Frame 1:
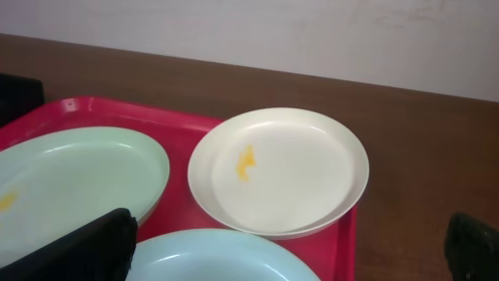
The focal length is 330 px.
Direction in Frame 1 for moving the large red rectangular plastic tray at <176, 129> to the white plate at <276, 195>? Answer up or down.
Down
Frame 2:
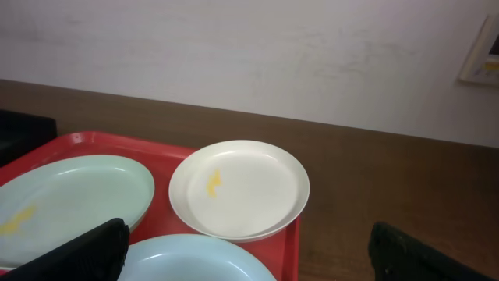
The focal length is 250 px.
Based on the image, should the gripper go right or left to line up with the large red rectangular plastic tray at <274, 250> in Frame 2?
Right
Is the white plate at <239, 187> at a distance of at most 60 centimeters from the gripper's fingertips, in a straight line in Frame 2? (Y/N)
Y
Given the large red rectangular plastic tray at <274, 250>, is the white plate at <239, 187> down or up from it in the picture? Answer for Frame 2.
Up
